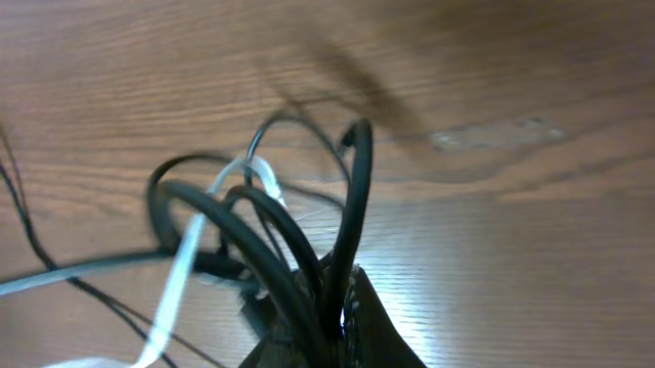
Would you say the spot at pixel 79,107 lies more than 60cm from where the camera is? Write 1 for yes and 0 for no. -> 0
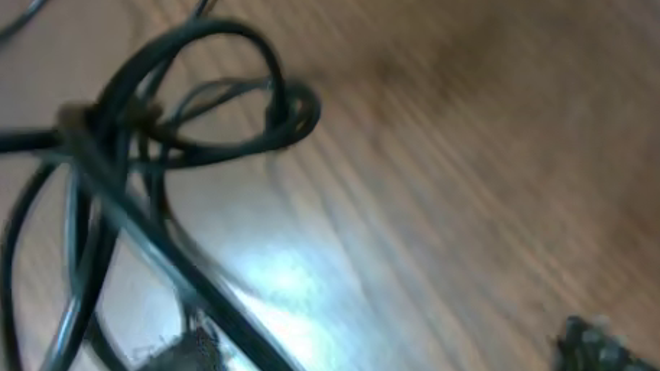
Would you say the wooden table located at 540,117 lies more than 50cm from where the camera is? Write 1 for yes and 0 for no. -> 0
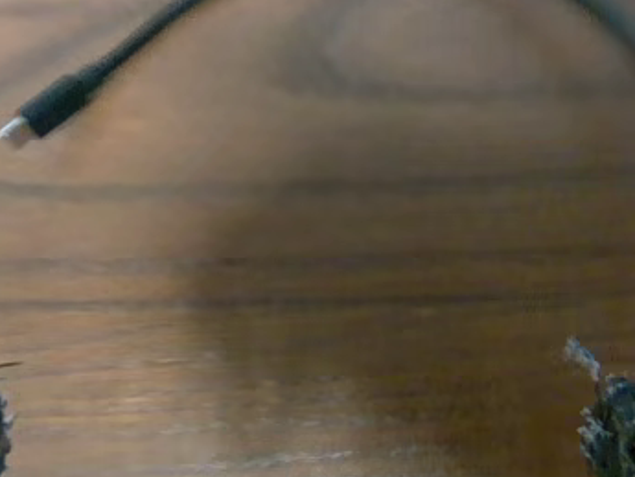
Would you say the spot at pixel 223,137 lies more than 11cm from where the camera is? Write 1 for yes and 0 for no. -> 1
